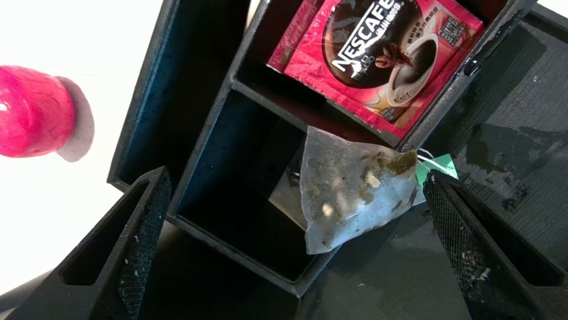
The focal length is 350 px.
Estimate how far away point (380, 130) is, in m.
0.18
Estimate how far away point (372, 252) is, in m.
0.23
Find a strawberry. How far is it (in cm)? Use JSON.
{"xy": [20, 110], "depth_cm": 26.1}
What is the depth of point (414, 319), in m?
0.23
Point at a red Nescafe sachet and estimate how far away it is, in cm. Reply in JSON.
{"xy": [381, 58], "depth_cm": 15.9}
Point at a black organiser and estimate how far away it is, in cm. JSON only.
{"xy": [226, 161], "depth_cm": 19.3}
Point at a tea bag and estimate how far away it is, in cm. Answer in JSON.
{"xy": [355, 198], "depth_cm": 12.5}
